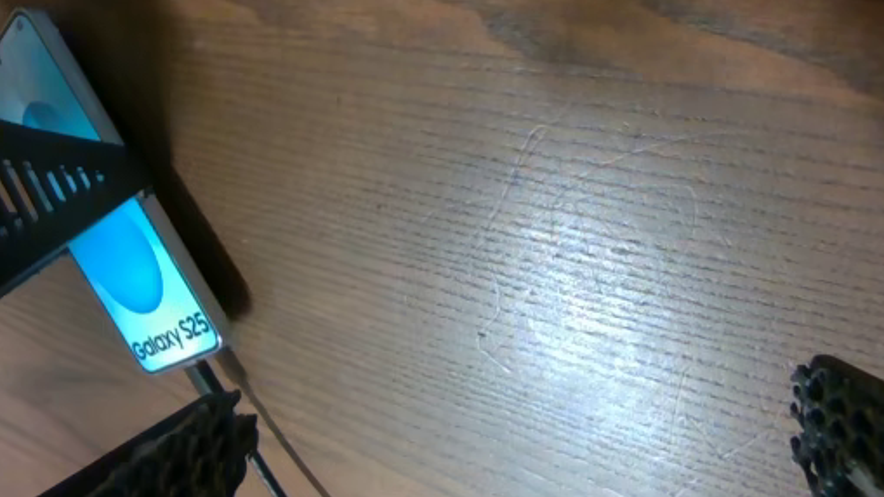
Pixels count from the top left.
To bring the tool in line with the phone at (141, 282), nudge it left.
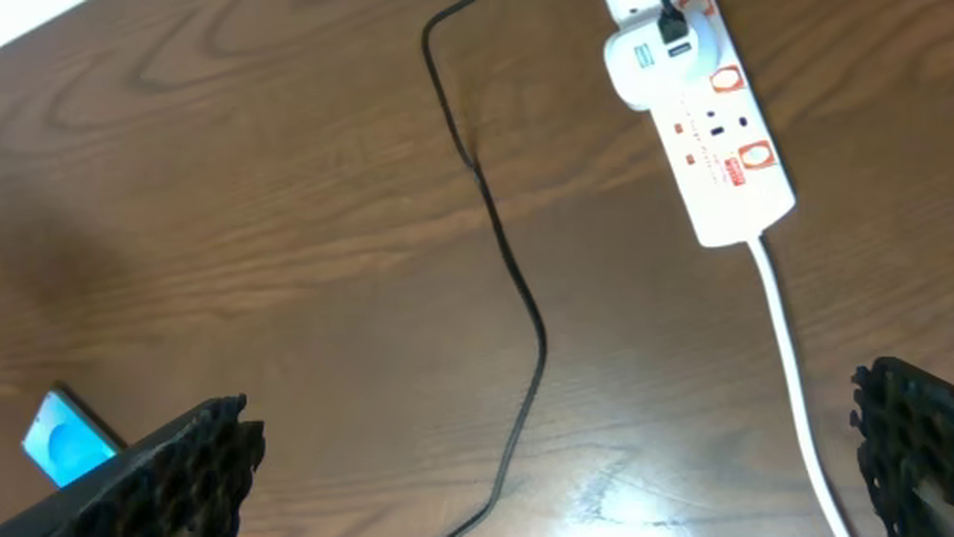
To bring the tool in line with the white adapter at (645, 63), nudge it right.
